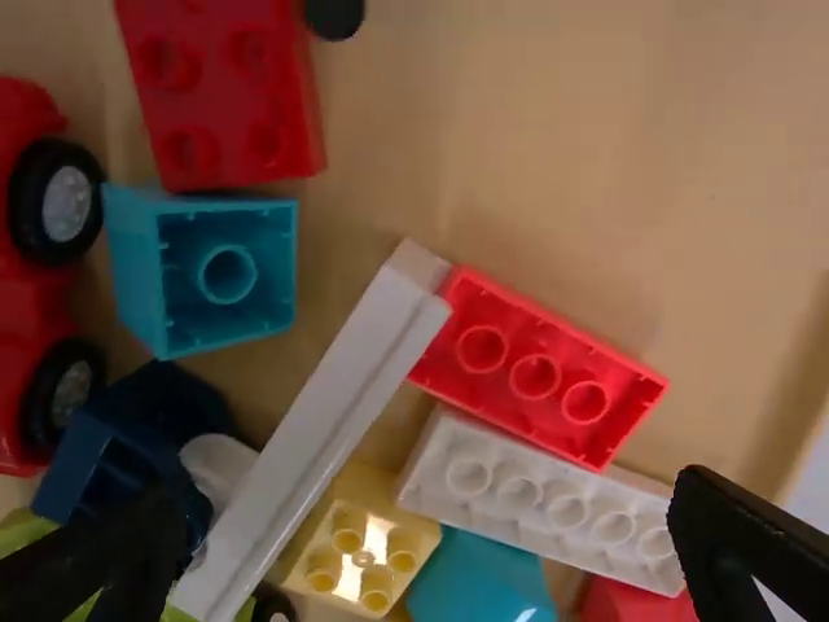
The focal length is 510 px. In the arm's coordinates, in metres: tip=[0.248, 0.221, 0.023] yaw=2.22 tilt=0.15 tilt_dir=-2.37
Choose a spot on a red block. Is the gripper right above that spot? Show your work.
Red block: pixel (538, 367)
Going straight down, the gripper lands at: (430, 403)
Offset right in the image ≈ 0.028 m
Offset up in the image ≈ 0.009 m
Image right, in the arm's axes = (cos(yaw), sin(yaw)) = (cos(2.22), sin(2.22)) = (-0.605, 0.797)
Image up, in the arm's axes = (-sin(yaw), cos(yaw)) = (-0.797, -0.605)
Move = offset right × image right + offset up × image up = 0.028 × (-0.605, 0.797) + 0.009 × (-0.797, -0.605) = (-0.024, 0.017) m
Target = tip + move = (0.248, 0.221) + (-0.024, 0.017) = (0.224, 0.238) m
Length of the move = √((-0.024)² + 0.017²) = 0.029 m
Lined up (within 0.02 m)? 0.029 ≥ 0.02, so no
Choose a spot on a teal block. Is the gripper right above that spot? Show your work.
Teal block: pixel (209, 272)
Going straight down, the gripper lands at: (430, 403)
Offset right in the image ≈ -0.048 m
Offset up in the image ≈ 0.038 m
Image right, in the arm's axes = (cos(yaw), sin(yaw)) = (cos(2.22), sin(2.22)) = (-0.605, 0.797)
Image up, in the arm's axes = (-sin(yaw), cos(yaw)) = (-0.797, -0.605)
Move = offset right × image right + offset up × image up = -0.048 × (-0.605, 0.797) + 0.038 × (-0.797, -0.605) = (-0.001, -0.061) m
Target = tip + move = (0.248, 0.221) + (-0.001, -0.061) = (0.247, 0.160) m
Length of the move = √((-0.001)² + (-0.061)²) = 0.061 m
Lined up (within 0.02 m)? 0.061 ≥ 0.02, so no
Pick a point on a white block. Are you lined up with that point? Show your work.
White block: pixel (538, 498)
Going straight down, the gripper lands at: (430, 403)
Offset right in the image ≈ 0.030 m
Offset up in the image ≈ -0.029 m
Image right, in the arm's axes = (cos(yaw), sin(yaw)) = (cos(2.22), sin(2.22)) = (-0.605, 0.797)
Image up, in the arm's axes = (-sin(yaw), cos(yaw)) = (-0.797, -0.605)
Move = offset right × image right + offset up × image up = 0.030 × (-0.605, 0.797) + (-0.029) × (-0.797, -0.605) = (0.005, 0.041) m
Target = tip + move = (0.248, 0.221) + (0.005, 0.041) = (0.253, 0.262) m
Length of the move = √(0.005² + 0.041²) = 0.041 m
Lined up (within 0.02 m)? 0.041 ≥ 0.02, so no
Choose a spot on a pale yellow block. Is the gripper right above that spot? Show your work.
Pale yellow block: pixel (359, 546)
Going straight down, the gripper lands at: (430, 403)
Offset right in the image ≈ -0.019 m
Offset up in the image ≈ -0.038 m
Image right, in the arm's axes = (cos(yaw), sin(yaw)) = (cos(2.22), sin(2.22)) = (-0.605, 0.797)
Image up, in the arm's axes = (-sin(yaw), cos(yaw)) = (-0.797, -0.605)
Move = offset right × image right + offset up × image up = -0.019 × (-0.605, 0.797) + (-0.038) × (-0.797, -0.605) = (0.042, 0.008) m
Target = tip + move = (0.248, 0.221) + (0.042, 0.008) = (0.290, 0.229) m
Length of the move = √(0.042² + 0.008²) = 0.043 m
Lined up (within 0.02 m)? 0.043 ≥ 0.02, so no
